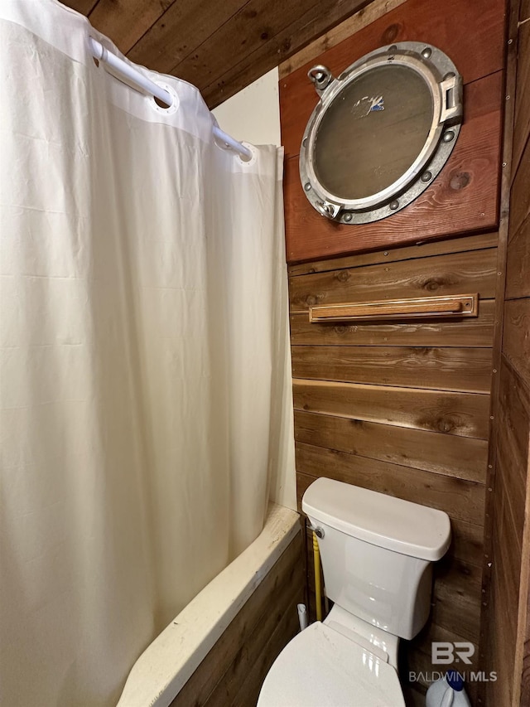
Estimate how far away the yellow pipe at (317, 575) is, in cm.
108.8
